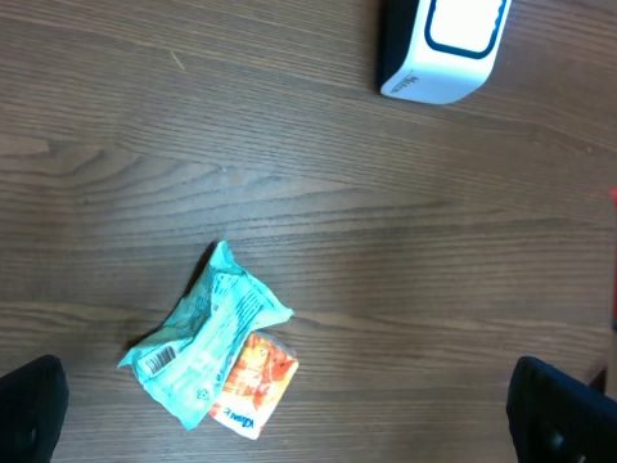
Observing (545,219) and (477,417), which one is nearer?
(477,417)

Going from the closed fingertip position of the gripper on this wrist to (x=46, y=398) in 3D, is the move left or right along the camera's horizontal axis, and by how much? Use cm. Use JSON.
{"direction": "left", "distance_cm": 4.8}

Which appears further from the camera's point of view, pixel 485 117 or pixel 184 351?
pixel 485 117

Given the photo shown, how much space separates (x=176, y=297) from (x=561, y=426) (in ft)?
1.004

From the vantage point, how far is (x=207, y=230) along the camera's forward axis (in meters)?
0.349

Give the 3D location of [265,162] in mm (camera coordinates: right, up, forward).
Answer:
(-39, 61, 368)

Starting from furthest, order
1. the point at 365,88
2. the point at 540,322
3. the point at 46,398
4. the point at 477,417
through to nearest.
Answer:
the point at 540,322
the point at 477,417
the point at 365,88
the point at 46,398

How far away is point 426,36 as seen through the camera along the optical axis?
0.352m

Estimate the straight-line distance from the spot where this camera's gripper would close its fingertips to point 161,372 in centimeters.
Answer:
25.4

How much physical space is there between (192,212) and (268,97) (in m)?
0.123

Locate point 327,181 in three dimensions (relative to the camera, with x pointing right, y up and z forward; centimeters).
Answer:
(1.6, 4.6, 39.0)

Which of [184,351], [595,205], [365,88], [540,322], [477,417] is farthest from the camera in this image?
[595,205]

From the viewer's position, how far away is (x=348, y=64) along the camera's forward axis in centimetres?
39.8

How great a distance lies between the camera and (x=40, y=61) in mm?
301

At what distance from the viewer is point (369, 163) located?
407 millimetres

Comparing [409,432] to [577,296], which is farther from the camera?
[577,296]

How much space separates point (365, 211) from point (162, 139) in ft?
0.642

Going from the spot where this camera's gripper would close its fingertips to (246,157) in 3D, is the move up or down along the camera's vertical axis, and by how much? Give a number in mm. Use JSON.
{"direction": "up", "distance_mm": 98}

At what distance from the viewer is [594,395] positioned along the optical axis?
0.250 ft

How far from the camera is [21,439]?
7.8 cm

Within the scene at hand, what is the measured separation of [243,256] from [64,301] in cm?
14.5

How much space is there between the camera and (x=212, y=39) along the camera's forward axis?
350mm

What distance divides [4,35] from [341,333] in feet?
1.203

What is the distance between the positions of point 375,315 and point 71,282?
271mm

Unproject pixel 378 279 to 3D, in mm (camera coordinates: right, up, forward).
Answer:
(67, -47, 411)

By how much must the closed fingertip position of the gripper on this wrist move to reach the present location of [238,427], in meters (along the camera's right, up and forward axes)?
(-0.051, -0.128, 0.245)

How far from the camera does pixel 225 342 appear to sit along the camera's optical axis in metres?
0.323
